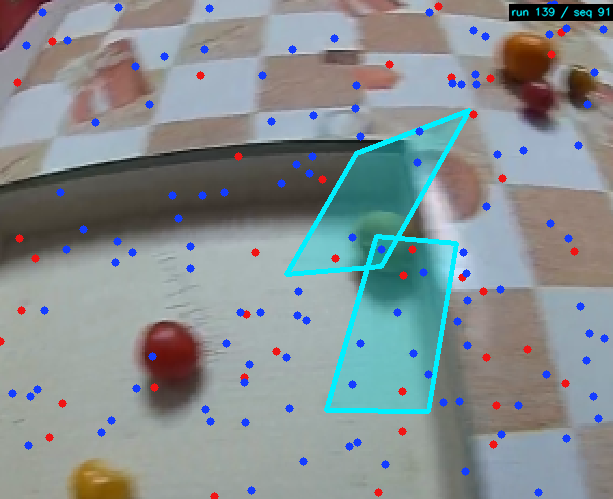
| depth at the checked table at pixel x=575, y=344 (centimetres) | 20.6 |
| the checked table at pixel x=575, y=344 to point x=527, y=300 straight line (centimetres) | 2.9 |
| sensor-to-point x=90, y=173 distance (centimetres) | 23.7 |
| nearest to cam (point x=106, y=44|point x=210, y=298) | point x=210, y=298 |
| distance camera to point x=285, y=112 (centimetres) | 31.0 |
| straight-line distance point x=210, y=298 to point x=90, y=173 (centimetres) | 8.6 |
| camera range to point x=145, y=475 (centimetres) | 17.7 |
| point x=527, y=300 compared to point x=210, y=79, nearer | point x=527, y=300 |
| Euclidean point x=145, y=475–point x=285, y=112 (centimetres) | 21.2 |
